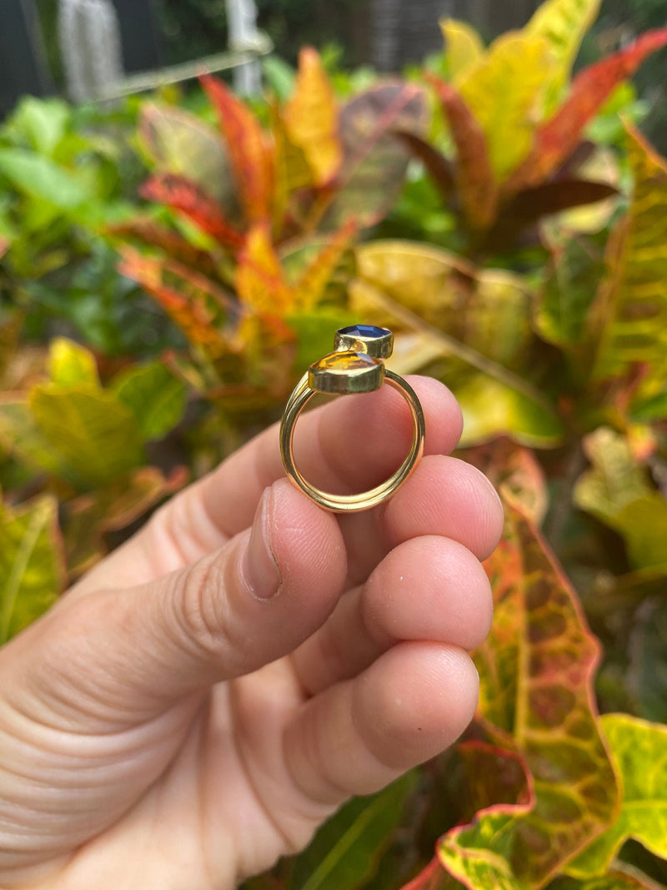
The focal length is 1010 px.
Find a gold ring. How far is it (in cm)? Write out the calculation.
Position in the image: (348, 380)
Endpoints: (343, 512), (358, 324)
Span in the image = sqrt((358 - 343)^2 + (512 - 324)^2) = 189 px
Physical span: about 2.7 cm
Depth = focal length * physical span / span in the image = 1010 * 2.7 / 189 = 14.4 cm
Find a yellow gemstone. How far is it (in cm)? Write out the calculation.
Position in the image: (346, 373)
Endpoints: (308, 374), (383, 371)
Span in the image = sqrt((383 - 308)^2 + (374 - 371)^2) = 75 px
Physical span: about 1.0 cm
Depth = focal length * physical span / span in the image = 1010 * 1.0 / 75 = 13.5 cm
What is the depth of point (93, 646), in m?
0.161
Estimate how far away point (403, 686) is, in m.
0.147
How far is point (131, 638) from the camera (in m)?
0.159
